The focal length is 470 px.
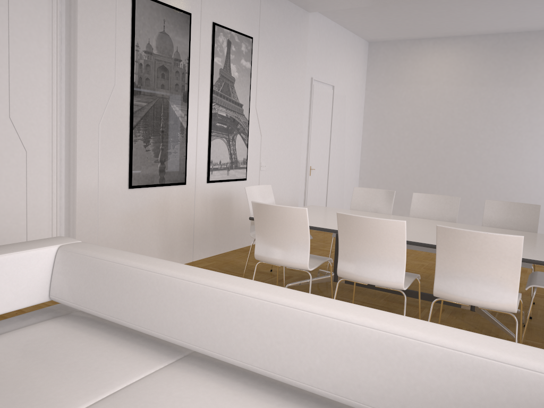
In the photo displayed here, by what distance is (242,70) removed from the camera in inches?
224

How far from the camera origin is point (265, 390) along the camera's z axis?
161cm

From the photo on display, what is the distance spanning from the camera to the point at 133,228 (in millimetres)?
4496

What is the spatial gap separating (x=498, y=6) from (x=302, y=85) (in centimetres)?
304

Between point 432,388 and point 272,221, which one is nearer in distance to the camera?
point 432,388

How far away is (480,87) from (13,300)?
335 inches

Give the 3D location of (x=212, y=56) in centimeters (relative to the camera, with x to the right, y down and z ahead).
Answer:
(-66, -153, 522)

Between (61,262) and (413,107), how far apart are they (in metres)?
8.23

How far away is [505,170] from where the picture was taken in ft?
27.6

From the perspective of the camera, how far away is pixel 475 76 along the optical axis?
28.2ft

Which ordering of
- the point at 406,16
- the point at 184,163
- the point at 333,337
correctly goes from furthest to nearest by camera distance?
the point at 406,16, the point at 184,163, the point at 333,337

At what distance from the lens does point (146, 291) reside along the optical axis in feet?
6.07

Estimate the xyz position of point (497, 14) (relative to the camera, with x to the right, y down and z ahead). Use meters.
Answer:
(3.44, -2.75, 7.19)

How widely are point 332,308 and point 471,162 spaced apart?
8079 mm

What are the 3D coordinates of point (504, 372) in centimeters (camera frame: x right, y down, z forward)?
(60, 46, 120)

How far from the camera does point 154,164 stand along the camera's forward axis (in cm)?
463

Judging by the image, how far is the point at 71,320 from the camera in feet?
7.09

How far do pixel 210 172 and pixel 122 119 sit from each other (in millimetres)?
1360

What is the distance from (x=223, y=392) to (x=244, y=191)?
14.8 feet

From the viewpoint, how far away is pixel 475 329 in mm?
3700

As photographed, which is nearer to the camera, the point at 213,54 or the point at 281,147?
the point at 213,54

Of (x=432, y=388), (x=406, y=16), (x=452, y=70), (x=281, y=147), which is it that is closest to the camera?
(x=432, y=388)

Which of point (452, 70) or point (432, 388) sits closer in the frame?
point (432, 388)
